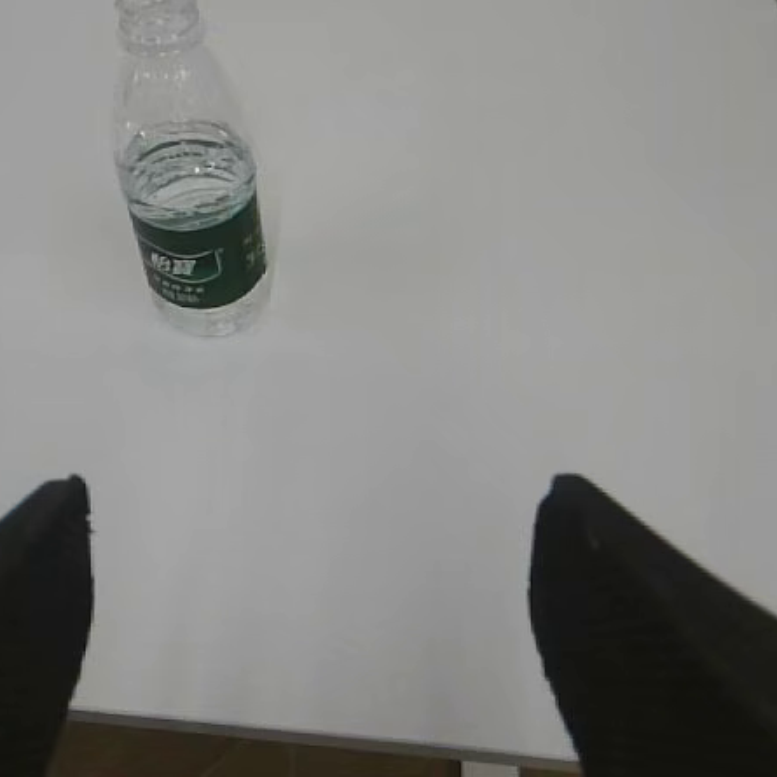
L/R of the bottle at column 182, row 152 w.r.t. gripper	left
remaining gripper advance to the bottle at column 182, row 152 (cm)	25
